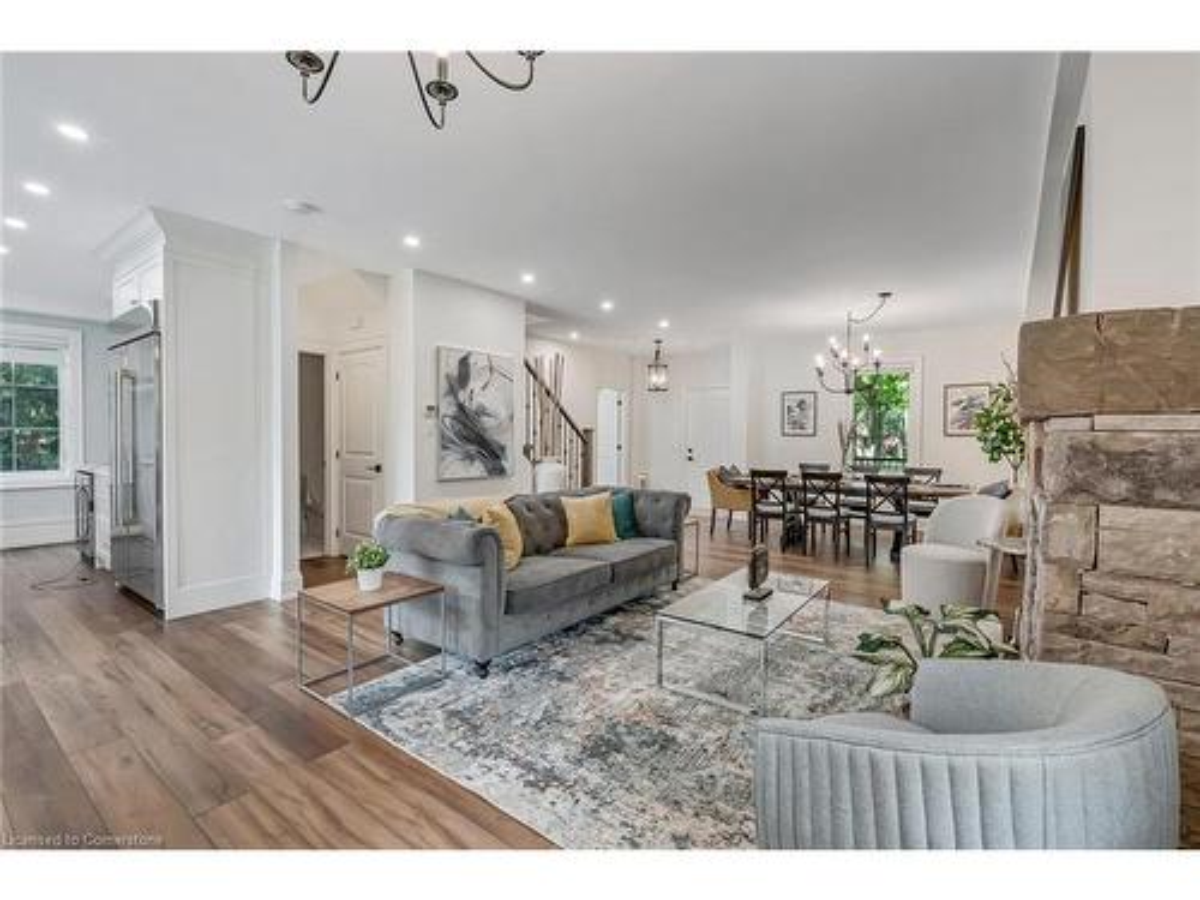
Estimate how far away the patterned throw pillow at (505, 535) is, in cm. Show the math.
Edges: (489, 504), (519, 563)
True size ~ 40.0 cm
Size in pixels = sqrt((519 - 489)**2 + (563 - 504)**2) = 66 px
Focal length ~ 570 px
Depth = focal length * true size / size in pixels = 570 * 40.0 / 66 = 345.5 cm
